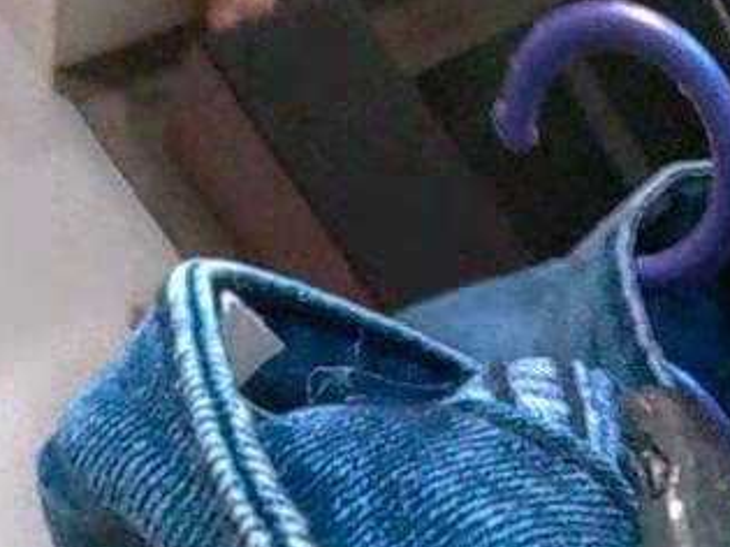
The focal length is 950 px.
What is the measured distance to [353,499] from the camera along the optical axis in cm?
6.8

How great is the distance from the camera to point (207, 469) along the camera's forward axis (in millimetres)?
69

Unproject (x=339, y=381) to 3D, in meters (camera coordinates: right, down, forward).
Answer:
(-0.002, 0.011, 0.097)

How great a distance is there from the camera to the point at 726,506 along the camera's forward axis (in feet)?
0.21

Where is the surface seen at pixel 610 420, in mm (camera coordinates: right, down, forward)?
(21, 13, 79)

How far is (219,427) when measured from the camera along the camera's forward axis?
7.0cm

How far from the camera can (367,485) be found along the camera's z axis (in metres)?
0.07

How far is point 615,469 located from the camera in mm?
72

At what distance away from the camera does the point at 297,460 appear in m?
0.07

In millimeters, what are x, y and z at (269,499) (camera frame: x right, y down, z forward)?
(-7, 16, 65)

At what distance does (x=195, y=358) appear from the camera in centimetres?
7.5

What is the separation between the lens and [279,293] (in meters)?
0.09

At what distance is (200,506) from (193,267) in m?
0.02

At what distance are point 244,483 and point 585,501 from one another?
2.5 cm
